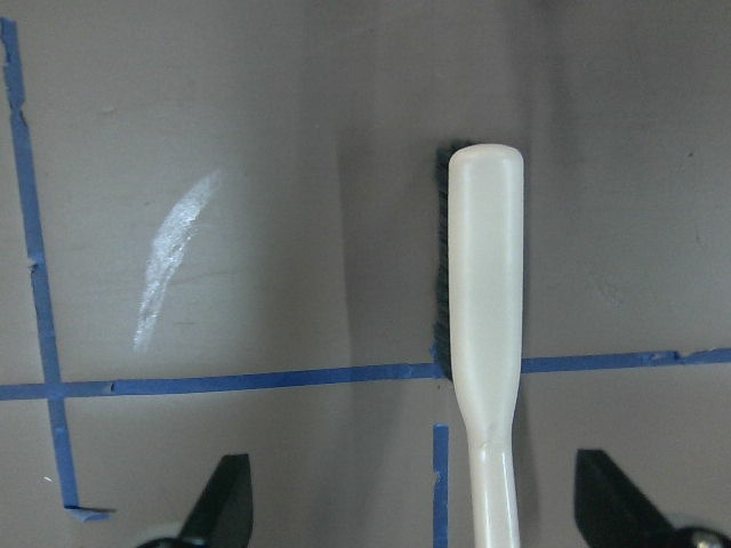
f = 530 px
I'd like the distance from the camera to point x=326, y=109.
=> 30.4 cm
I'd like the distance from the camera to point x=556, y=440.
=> 35.0 cm
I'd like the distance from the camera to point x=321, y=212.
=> 31.5 cm
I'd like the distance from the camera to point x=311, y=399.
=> 33.6 cm
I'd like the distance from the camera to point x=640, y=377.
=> 34.5 cm
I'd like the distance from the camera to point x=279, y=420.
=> 33.8 cm
